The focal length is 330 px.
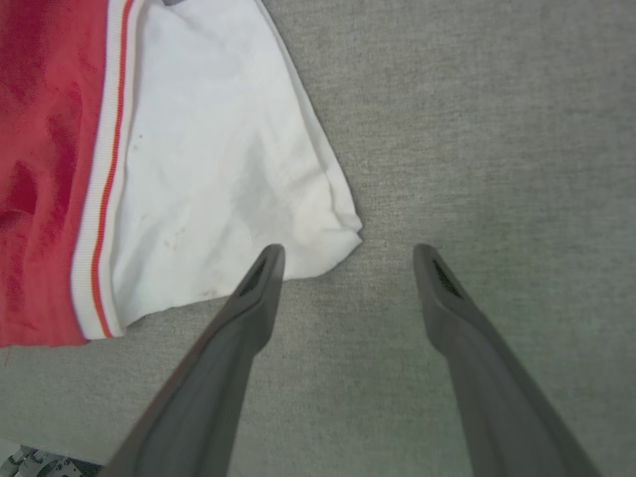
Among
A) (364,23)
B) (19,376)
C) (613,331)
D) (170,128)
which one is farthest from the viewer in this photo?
(19,376)

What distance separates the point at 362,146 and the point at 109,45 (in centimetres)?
12.4

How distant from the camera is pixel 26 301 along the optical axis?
161mm

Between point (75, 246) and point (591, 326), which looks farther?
point (75, 246)

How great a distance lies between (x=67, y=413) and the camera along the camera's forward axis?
0.175m

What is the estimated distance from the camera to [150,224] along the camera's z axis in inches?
5.75

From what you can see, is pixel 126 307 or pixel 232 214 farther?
pixel 126 307

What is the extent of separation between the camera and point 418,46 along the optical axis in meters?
0.118

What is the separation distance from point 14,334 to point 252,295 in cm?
15.5

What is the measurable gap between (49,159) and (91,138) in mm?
21

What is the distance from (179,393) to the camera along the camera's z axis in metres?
0.064

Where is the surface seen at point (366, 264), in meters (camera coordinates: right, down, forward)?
(0.019, 0.010, 0.125)

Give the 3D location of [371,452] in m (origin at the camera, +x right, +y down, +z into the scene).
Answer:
(0.021, 0.085, 0.126)

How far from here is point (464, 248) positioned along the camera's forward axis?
11.5cm

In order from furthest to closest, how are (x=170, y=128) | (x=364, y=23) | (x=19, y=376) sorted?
1. (x=19, y=376)
2. (x=170, y=128)
3. (x=364, y=23)

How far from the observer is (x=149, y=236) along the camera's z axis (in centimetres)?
14.7

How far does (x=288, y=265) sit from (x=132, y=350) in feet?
0.294

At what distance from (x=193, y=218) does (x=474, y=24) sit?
13.4cm

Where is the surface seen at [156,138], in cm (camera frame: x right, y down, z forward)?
(-7.1, -4.4, 14.6)

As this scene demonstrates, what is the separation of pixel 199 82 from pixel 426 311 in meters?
0.131

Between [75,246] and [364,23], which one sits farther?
[75,246]

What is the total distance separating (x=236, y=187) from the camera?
0.129 metres

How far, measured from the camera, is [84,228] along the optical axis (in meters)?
0.151
